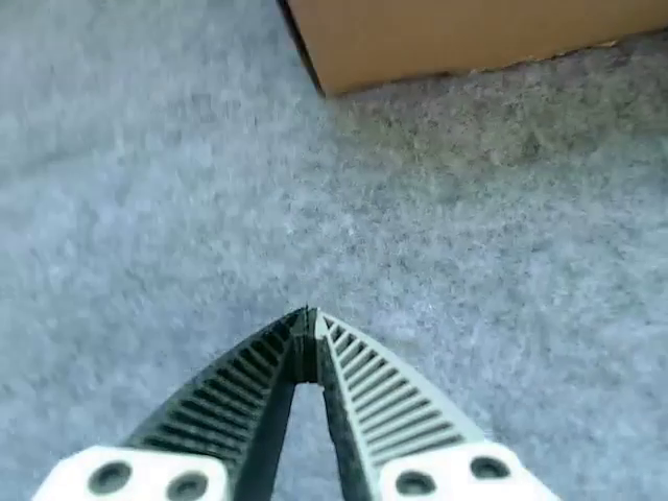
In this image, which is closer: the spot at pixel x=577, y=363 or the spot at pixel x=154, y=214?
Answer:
spot at pixel x=577, y=363
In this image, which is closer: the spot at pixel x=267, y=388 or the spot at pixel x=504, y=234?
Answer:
spot at pixel x=267, y=388
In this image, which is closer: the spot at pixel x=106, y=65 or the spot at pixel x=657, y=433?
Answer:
spot at pixel x=657, y=433
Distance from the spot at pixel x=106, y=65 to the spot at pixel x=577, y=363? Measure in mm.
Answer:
194
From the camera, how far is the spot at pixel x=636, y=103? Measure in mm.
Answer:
151
